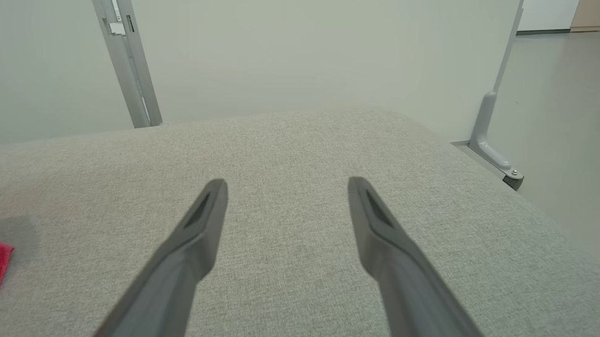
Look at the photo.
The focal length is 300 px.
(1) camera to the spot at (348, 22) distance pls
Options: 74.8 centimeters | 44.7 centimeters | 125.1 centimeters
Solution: 74.8 centimeters
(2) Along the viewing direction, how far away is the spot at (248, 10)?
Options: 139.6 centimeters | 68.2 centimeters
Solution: 68.2 centimeters
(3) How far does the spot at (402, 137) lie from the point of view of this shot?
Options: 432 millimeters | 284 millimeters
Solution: 432 millimeters
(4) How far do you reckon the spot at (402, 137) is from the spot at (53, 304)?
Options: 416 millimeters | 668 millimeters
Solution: 416 millimeters
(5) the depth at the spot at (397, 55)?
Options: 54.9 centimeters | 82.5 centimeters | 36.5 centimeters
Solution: 82.5 centimeters
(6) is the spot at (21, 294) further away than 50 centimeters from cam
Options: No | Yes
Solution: No
